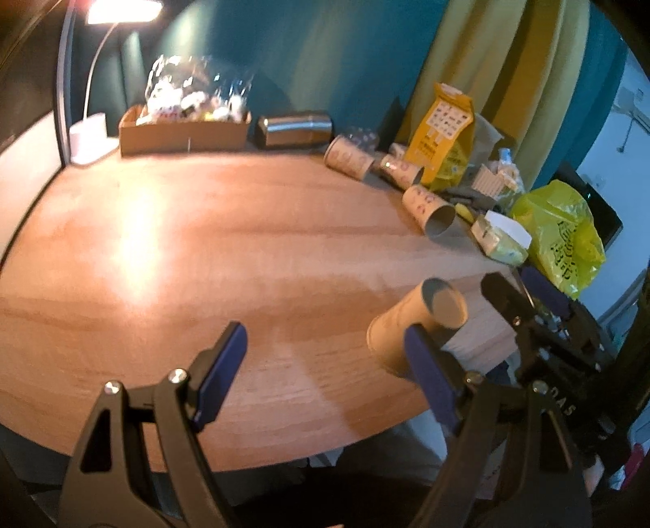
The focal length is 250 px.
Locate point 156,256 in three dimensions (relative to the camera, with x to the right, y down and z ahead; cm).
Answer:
(-18.0, -0.7, 22.6)

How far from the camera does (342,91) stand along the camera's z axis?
0.49 meters

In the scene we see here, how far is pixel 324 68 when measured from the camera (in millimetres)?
441

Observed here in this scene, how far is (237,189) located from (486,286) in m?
0.34

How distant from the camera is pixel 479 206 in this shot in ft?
1.56

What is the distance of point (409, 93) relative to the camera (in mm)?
553

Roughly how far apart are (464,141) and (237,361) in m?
0.62

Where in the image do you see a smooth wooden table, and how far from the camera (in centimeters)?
(183, 260), 23.5 centimeters

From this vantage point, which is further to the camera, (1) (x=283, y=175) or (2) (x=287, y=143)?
(2) (x=287, y=143)

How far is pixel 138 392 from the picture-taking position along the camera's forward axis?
0.06m

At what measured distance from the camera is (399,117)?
0.62m

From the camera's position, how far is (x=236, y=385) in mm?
173

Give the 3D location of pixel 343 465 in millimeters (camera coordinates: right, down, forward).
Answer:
(32, 330, 308)

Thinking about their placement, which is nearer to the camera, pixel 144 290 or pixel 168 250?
pixel 144 290

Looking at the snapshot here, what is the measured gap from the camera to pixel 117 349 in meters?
0.15

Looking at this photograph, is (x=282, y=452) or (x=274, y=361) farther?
(x=274, y=361)

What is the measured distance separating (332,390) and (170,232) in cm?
24.5

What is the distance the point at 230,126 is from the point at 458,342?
0.49m
